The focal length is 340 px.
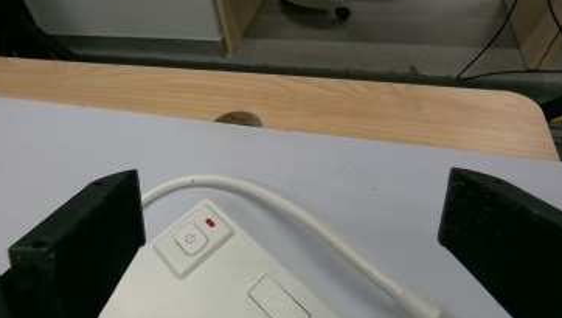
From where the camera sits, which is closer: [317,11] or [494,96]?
[494,96]

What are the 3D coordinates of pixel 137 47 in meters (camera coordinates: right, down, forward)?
(-0.669, -0.521, 1.533)

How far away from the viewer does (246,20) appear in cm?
161.0

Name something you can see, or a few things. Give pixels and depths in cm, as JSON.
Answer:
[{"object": "white power strip", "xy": [244, 293], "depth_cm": 16.2}]

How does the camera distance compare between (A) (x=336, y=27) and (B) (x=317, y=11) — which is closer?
(A) (x=336, y=27)

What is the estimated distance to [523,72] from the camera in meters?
1.279

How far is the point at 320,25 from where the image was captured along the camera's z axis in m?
1.627

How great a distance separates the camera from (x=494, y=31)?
146.5 centimetres

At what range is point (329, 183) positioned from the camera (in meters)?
0.232

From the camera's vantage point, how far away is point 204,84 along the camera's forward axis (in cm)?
35.6

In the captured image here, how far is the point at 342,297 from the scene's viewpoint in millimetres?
182

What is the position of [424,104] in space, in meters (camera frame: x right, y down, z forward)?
(0.127, -0.048, 0.306)

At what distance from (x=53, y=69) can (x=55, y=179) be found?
0.735 ft

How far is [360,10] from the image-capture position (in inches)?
66.45

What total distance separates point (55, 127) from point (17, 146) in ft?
0.111

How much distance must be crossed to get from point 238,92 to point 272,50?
4.087ft

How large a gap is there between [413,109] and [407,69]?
1153 millimetres

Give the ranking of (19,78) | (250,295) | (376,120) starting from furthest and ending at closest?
(19,78) → (376,120) → (250,295)
